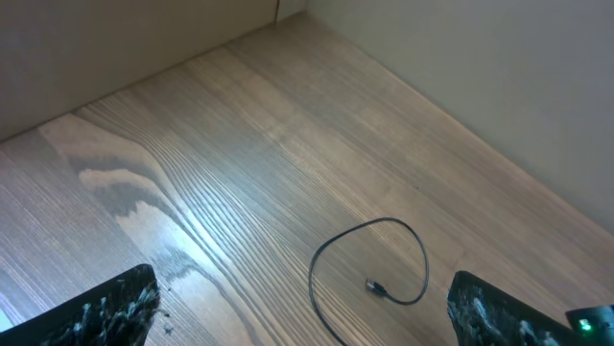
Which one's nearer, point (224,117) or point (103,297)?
Point (103,297)

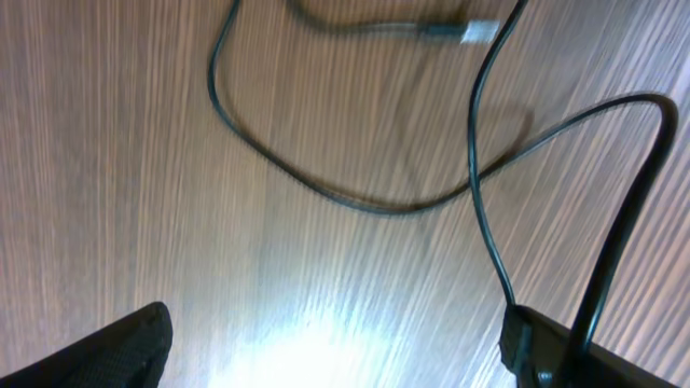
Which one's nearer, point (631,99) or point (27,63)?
Point (631,99)

